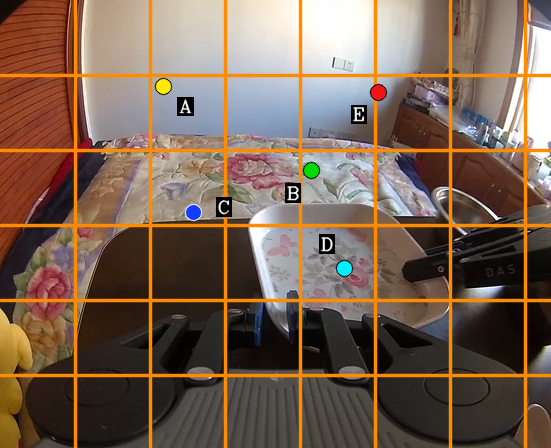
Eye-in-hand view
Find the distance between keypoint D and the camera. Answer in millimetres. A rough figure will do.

198 mm

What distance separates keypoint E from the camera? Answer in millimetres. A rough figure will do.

1710 mm

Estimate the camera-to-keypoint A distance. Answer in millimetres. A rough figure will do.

1418 mm

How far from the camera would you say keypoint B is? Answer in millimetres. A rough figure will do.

966 mm

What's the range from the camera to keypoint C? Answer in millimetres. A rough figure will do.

671 mm

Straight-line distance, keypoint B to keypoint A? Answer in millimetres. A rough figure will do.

1302 mm

